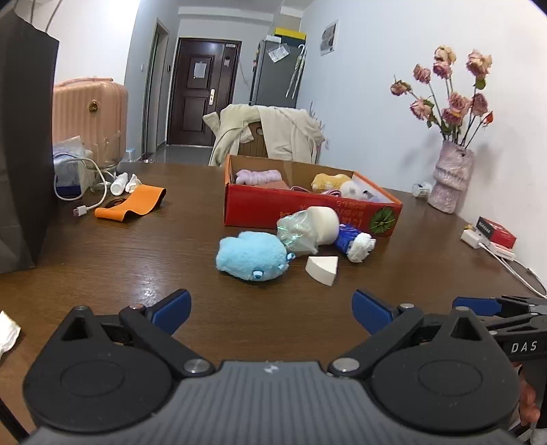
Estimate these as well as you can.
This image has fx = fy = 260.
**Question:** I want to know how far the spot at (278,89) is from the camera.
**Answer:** 2.806m

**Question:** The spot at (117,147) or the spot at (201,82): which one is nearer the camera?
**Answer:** the spot at (117,147)

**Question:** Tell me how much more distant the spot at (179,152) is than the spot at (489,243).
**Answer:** 3.439m

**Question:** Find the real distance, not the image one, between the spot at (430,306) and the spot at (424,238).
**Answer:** 0.255m

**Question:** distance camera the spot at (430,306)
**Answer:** 0.294m

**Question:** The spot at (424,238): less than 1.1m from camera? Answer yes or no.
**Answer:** yes

